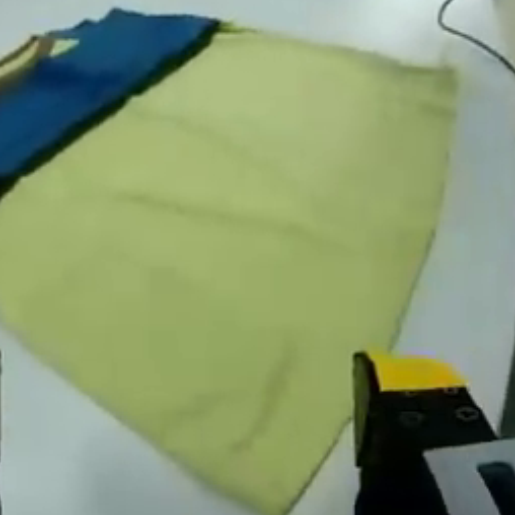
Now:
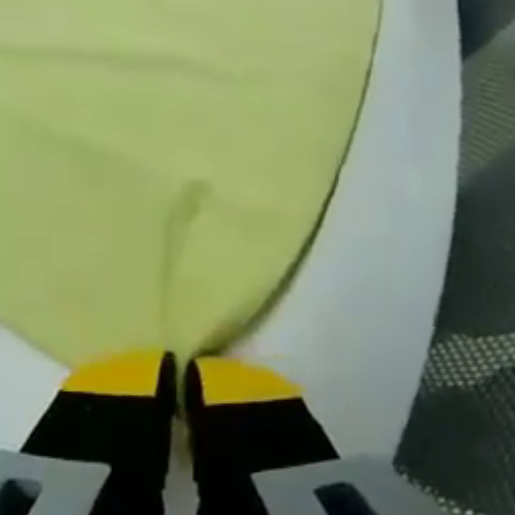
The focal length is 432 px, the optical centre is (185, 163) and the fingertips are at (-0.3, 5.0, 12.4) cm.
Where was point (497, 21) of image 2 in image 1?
out of view
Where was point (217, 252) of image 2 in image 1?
[308, 397]
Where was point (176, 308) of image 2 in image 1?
[277, 440]
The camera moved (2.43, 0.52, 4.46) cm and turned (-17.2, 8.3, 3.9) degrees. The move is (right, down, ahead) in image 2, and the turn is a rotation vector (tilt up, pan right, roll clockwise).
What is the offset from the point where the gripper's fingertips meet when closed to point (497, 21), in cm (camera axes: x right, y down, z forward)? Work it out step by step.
In image 1: out of view, so can't triangulate
Estimated depth ≈ 19.5 cm
Right of the camera ≈ 18.4 cm
Down from the camera ≈ -8.4 cm
From the fingertips = (right, down, depth) - fingertips = (18.4, -8.4, 19.5) - (-0.3, 5.0, 12.4) = (18.7, -13.4, 7.1) cm
Is that point where the fingertips would close? no
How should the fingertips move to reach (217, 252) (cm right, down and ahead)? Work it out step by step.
In image 1: (308, 397)
Lens distortion: too large to triangulate
Estimated depth ≈ 14.2 cm
Right of the camera = (x - centre x) × depth / focal length = (217 - 185) × 14.2 / 432 = 1.1 cm
Down from the camera = (y - centre y) × depth / focal length = (252 - 163) × 14.2 / 432 = 2.9 cm
From the fingertips = (right, down, depth) - fingertips = (1.1, 2.9, 14.2) - (-0.3, 5.0, 12.4) = (1.4, -2.1, 1.8) cm
Is that point where the fingertips would close? no
